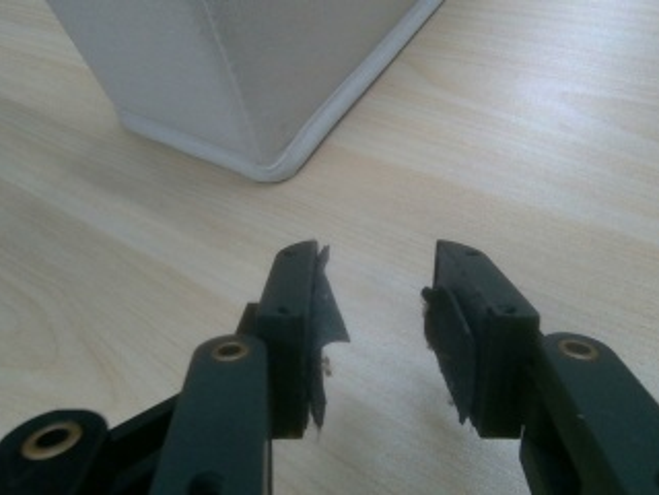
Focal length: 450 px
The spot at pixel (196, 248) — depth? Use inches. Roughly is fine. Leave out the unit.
7
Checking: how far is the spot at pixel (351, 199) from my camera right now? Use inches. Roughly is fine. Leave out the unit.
7
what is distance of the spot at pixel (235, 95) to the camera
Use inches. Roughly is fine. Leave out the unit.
6
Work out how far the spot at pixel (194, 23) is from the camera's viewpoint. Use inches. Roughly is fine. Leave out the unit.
5
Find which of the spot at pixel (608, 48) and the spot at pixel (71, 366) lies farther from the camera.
spot at pixel (608, 48)
